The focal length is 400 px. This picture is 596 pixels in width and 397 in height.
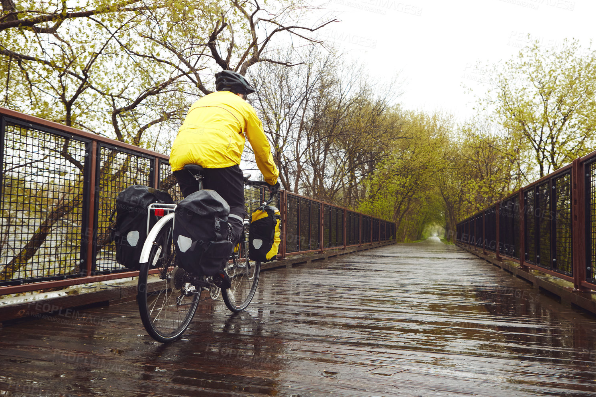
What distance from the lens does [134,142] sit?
37.1 feet

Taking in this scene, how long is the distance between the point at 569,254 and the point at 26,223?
16.8 ft

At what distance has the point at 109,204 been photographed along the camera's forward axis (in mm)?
3803

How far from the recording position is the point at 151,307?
2325mm

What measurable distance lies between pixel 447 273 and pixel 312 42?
1048 centimetres

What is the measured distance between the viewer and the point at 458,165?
25.4 meters

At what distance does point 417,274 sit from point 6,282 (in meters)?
5.98

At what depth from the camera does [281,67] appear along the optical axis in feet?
61.2

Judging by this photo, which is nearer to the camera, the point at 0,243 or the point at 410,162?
the point at 0,243

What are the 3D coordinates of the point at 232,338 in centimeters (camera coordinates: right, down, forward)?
(-43, 91, 258)

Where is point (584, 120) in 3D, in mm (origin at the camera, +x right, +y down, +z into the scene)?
(11922, -3269, 16965)

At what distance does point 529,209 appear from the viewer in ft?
20.7

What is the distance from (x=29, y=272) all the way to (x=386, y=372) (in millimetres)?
2759

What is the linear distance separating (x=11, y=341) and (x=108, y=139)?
1932 mm

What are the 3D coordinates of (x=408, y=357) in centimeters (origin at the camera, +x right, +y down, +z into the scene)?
(62, 90, 228)

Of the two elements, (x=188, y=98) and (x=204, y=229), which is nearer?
(x=204, y=229)

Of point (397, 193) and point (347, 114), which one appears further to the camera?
point (397, 193)

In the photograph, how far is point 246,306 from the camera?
3516 mm

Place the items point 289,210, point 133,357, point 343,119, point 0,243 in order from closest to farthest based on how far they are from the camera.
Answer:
point 133,357 < point 0,243 < point 289,210 < point 343,119

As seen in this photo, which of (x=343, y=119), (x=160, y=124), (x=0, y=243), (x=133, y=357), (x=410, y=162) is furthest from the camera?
(x=410, y=162)

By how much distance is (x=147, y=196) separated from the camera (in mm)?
2500

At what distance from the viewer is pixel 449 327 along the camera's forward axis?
121 inches

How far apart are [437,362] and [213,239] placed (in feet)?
4.62
